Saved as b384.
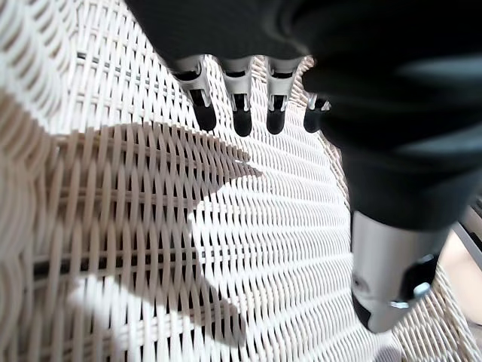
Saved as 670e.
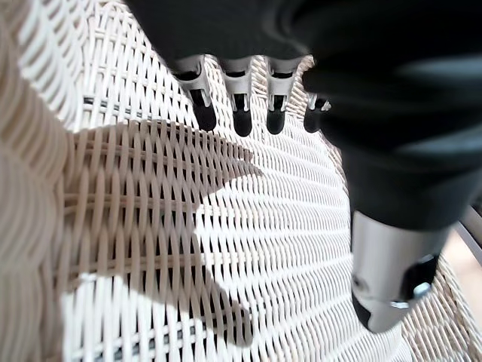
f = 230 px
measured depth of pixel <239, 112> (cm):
14.7
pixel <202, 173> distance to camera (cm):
16.0
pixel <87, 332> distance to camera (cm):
8.7
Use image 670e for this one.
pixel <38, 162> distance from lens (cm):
8.5
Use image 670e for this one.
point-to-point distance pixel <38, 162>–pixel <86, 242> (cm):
3.5
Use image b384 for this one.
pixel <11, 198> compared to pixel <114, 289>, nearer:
pixel <11, 198>
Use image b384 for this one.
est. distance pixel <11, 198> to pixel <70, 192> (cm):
2.8
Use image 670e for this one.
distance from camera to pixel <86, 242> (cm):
9.9
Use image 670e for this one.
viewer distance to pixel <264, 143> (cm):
23.0
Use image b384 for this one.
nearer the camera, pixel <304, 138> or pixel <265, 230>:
pixel <265, 230>
